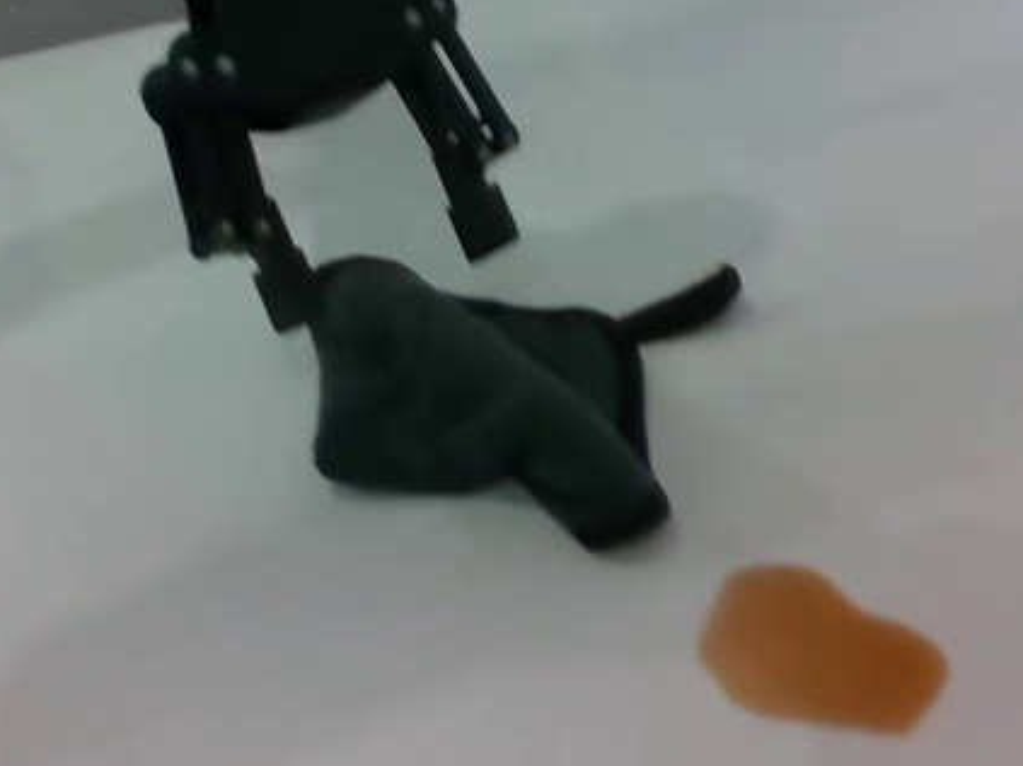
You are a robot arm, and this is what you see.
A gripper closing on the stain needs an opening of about 51mm.
